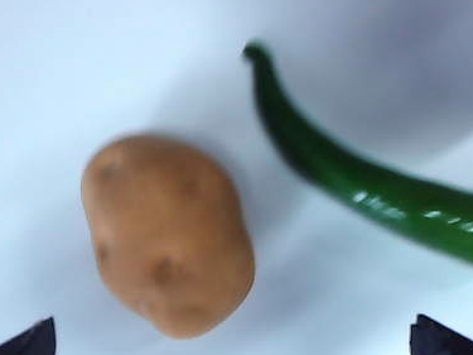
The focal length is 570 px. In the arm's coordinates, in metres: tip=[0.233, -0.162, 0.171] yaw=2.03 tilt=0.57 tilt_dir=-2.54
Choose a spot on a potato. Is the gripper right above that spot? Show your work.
Potato: at (173, 252)
Spot straight below the gripper: (263, 337)
Error right in the image ≈ -0.029 m
Error up in the image ≈ 0.030 m
Image right, in the arm's axes = (cos(yaw), sin(yaw)) = (cos(2.03), sin(2.03)) = (-0.443, 0.896)
Image up, in the arm's axes = (-sin(yaw), cos(yaw)) = (-0.896, -0.443)
Move = error right * image right + error up * image up = -0.029 * (-0.443, 0.896) + 0.030 * (-0.896, -0.443) = (-0.014, -0.039) m
Target = tip + move = (0.233, -0.162) + (-0.014, -0.039) = (0.219, -0.201) m
Length of the move = sqrt((-0.014)^2 + (-0.039)^2) = 0.041 m
Lined up (within 0.02 m)? 0.041 >= 0.02, so no
